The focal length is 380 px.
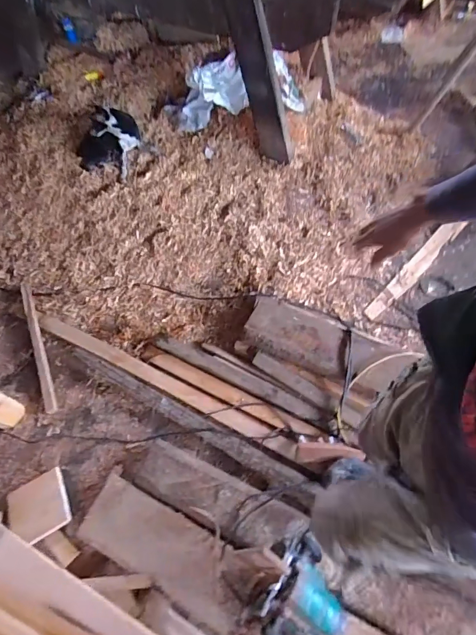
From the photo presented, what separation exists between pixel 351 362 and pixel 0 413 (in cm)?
126.7

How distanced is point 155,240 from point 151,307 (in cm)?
37.7

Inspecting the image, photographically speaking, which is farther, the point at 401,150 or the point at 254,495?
the point at 401,150

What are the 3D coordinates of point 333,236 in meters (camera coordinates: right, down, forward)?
(0.450, -0.382, 1.792)

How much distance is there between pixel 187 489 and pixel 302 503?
38.7 centimetres

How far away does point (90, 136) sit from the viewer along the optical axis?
212.2 cm

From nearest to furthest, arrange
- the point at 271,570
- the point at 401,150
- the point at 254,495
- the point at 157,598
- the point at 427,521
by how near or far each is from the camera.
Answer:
the point at 427,521, the point at 271,570, the point at 157,598, the point at 254,495, the point at 401,150

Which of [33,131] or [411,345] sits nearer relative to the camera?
[411,345]

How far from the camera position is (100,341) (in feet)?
5.365

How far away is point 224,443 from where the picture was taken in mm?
1359

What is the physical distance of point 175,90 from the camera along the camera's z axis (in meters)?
2.393

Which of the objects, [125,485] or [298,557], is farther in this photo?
[125,485]

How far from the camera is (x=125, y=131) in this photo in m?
2.129

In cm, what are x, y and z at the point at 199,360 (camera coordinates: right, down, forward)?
(-15.9, 17.6, 156.6)

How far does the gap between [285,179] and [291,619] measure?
179.7 cm

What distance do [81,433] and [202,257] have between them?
35.86 inches

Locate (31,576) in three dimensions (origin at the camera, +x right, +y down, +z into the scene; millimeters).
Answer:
(-305, 383, 564)

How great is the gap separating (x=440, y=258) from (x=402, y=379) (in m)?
1.231

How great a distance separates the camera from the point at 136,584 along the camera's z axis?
116.3 centimetres

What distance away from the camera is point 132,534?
4.000 feet

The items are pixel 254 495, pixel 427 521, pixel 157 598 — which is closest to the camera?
pixel 427 521

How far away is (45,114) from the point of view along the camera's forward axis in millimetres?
2403

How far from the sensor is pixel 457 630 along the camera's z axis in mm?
1063
